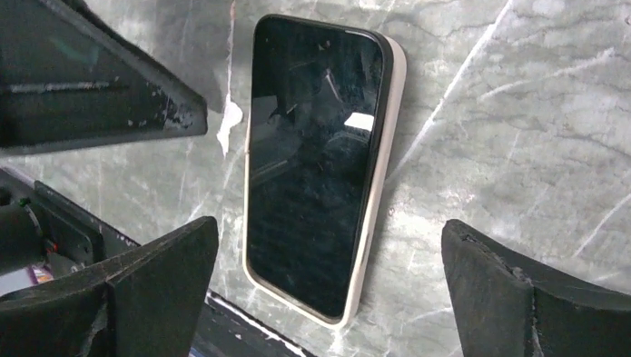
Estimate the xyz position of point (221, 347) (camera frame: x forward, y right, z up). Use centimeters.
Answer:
(29.3, -6.9, -12.3)

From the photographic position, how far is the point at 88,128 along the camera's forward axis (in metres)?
0.167

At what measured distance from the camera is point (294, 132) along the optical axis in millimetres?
185

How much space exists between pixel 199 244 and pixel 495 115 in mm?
121

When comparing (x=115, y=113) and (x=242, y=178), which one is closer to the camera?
(x=115, y=113)

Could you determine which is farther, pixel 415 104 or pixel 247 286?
pixel 247 286

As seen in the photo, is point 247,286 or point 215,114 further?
point 247,286

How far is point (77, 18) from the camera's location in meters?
0.154

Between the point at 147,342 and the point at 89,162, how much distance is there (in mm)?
287

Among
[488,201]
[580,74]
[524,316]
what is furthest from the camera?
[488,201]

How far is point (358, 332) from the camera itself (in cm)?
21.6

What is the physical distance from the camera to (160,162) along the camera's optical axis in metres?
0.285

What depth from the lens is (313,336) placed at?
0.237 meters

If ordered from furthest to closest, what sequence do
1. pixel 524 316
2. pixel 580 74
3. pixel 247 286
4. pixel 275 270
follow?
1. pixel 247 286
2. pixel 275 270
3. pixel 580 74
4. pixel 524 316

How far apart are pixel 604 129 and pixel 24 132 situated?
0.216 meters

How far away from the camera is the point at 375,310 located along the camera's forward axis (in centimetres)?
20.6

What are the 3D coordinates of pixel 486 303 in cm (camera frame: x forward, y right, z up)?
(9.9, 4.5, -3.3)

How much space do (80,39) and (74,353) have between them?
0.423ft

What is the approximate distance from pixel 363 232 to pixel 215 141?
0.117m

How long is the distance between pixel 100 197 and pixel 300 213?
0.751 ft

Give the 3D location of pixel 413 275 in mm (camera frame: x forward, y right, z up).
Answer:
(188, 48, -47)

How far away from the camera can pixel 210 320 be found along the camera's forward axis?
29.3 cm

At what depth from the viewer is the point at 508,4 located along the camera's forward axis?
0.139m
